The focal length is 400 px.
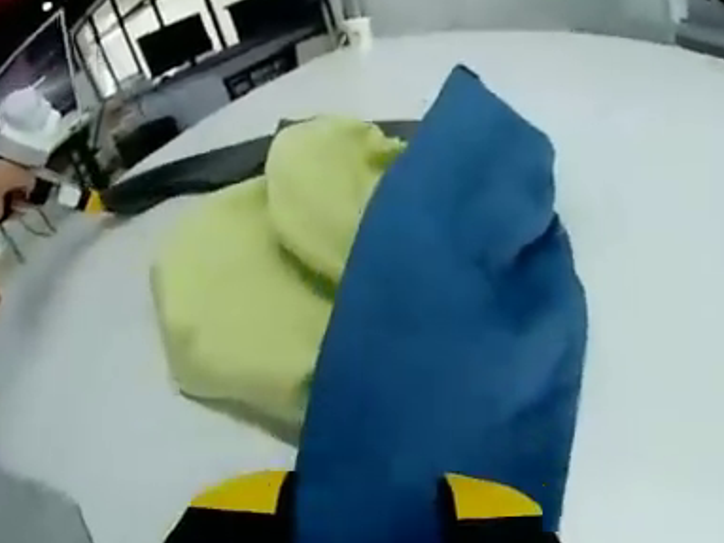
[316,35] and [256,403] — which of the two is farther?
[316,35]

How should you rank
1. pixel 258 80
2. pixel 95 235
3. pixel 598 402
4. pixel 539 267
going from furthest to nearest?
pixel 258 80
pixel 95 235
pixel 539 267
pixel 598 402

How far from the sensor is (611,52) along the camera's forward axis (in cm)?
57.4

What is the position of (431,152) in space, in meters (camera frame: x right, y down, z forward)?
(0.041, -0.069, 0.224)

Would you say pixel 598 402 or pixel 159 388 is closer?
pixel 598 402

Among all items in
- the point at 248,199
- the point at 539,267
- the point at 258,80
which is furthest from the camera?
the point at 258,80

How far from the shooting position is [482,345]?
161 millimetres

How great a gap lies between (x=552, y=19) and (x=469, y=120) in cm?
251.3

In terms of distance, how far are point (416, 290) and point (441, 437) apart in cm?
6.3

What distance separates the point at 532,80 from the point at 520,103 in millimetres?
107

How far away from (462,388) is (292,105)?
596 millimetres

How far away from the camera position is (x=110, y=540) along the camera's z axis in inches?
5.35

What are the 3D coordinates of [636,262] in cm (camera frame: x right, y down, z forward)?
(15.9, -0.8, 19.4)

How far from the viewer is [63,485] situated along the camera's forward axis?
164mm

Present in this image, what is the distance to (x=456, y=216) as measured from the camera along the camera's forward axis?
204 mm

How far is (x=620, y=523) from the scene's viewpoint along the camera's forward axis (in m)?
0.10

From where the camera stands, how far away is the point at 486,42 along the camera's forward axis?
2.415 ft

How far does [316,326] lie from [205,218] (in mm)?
163

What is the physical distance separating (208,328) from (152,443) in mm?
73

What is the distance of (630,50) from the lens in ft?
1.91

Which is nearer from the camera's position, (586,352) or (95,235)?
(586,352)

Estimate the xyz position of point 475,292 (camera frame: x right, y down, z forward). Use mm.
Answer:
(52, 9, 180)

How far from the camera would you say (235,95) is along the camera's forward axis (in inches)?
82.65
